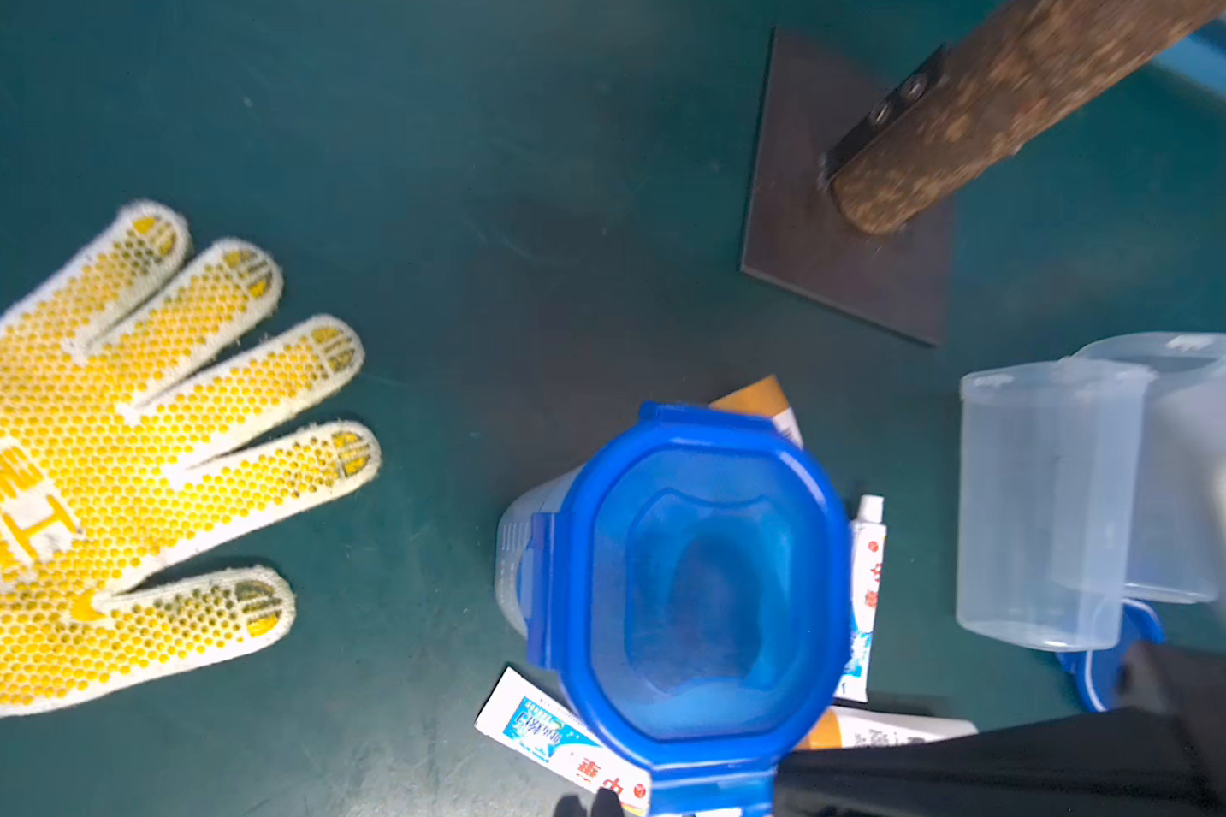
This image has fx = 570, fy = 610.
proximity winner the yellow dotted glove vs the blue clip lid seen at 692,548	the blue clip lid
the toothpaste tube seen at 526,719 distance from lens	26.4 centimetres
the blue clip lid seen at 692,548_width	8.1 centimetres
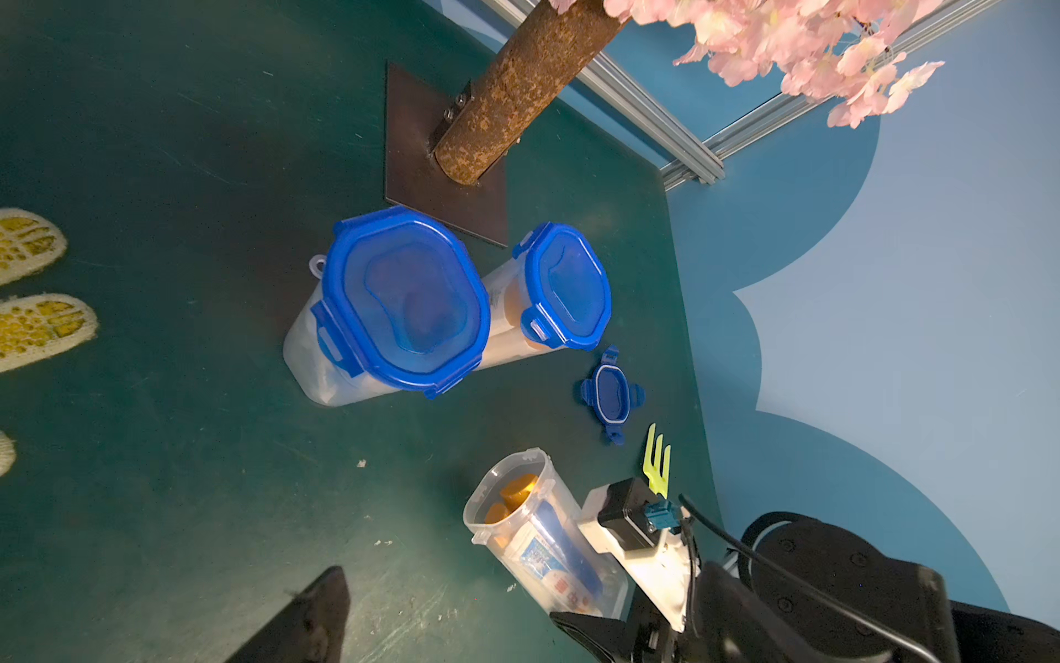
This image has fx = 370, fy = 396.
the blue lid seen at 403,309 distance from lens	18.2 centimetres
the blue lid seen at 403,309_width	8.3 centimetres
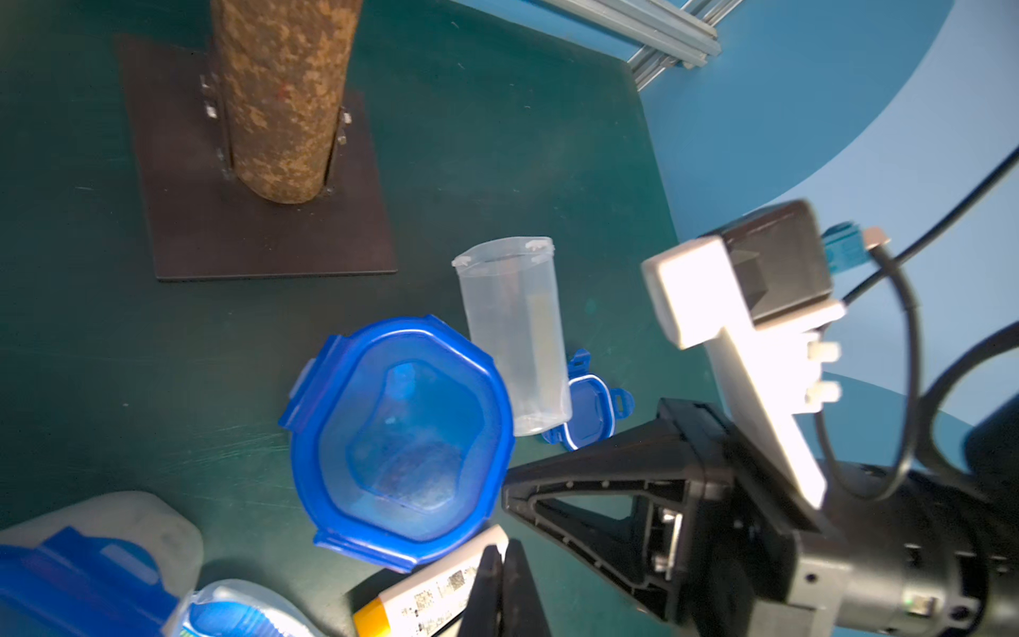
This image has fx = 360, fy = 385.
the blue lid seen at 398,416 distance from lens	13.1 centimetres
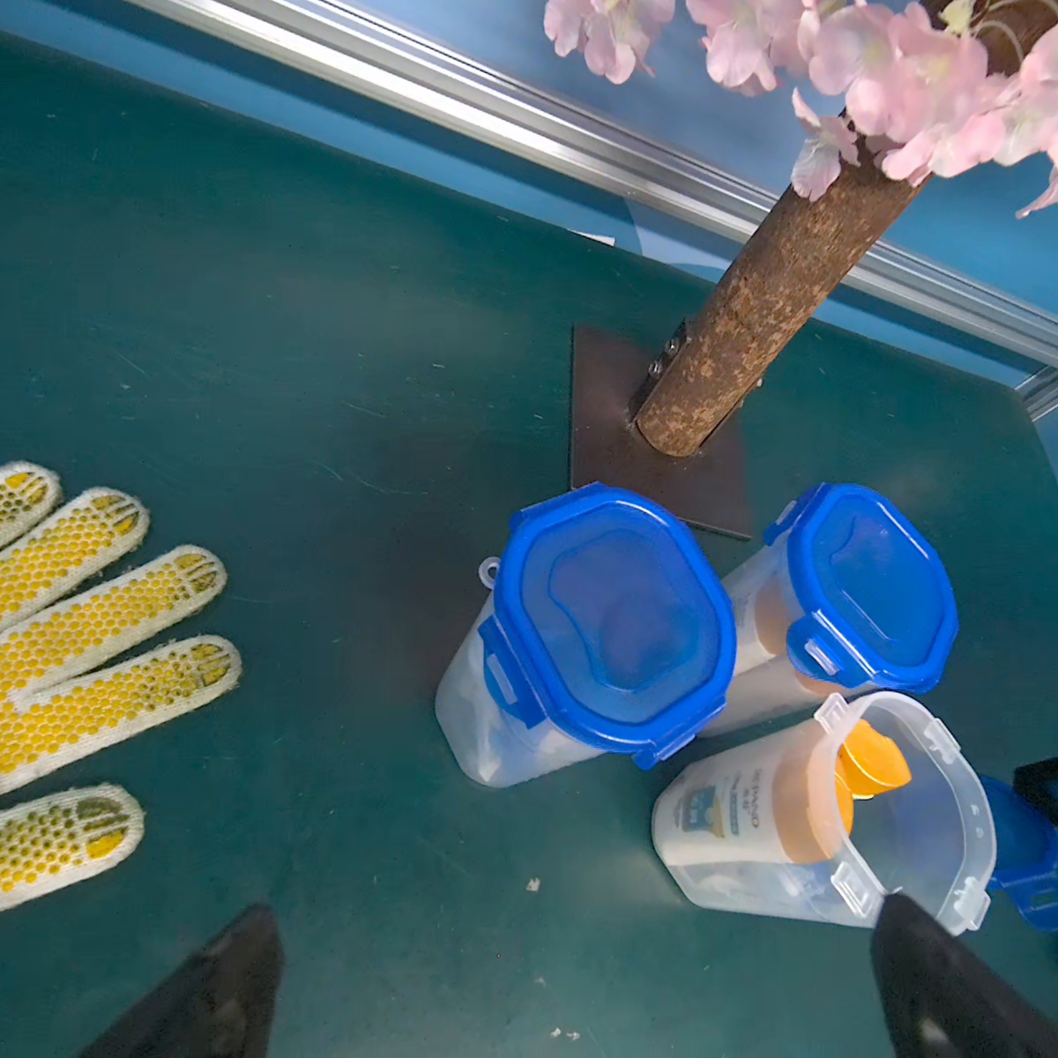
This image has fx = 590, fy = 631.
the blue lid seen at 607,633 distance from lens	19.5 centimetres
